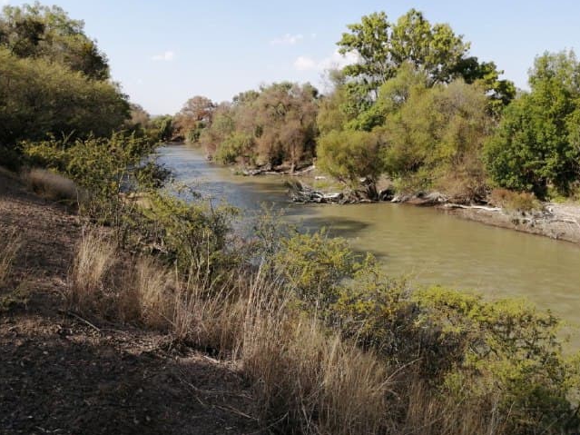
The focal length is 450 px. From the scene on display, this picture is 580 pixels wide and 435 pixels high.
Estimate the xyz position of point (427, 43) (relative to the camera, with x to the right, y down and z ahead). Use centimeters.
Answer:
(1189, -1503, 3852)

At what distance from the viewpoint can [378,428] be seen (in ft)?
11.5

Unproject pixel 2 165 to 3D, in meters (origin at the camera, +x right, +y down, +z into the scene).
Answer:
(-10.96, -1.98, 17.19)

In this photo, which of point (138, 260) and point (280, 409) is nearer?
point (280, 409)

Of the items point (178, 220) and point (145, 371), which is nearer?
point (145, 371)

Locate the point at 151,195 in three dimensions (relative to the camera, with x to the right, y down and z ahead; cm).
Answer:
(-261, -41, 851)

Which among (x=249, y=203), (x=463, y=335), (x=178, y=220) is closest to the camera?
(x=463, y=335)

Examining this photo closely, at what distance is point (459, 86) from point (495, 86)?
1225cm

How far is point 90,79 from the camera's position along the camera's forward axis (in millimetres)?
29975

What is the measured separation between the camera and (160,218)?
25.4ft

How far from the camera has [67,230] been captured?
959cm

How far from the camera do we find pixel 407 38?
39.4 m

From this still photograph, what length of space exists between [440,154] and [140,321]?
935 inches

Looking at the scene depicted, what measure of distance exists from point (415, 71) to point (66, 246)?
34784 mm

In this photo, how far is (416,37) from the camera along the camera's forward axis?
38.9 metres

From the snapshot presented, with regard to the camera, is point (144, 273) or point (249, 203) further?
point (249, 203)

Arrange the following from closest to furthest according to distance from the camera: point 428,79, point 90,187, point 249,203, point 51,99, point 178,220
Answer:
1. point 178,220
2. point 90,187
3. point 51,99
4. point 249,203
5. point 428,79

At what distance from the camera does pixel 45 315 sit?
4518mm

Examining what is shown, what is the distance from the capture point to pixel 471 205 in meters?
23.6

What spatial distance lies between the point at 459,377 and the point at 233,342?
2.38m

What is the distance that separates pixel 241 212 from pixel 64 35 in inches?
1401

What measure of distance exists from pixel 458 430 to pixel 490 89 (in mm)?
39139

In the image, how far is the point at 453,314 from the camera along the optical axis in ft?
18.5
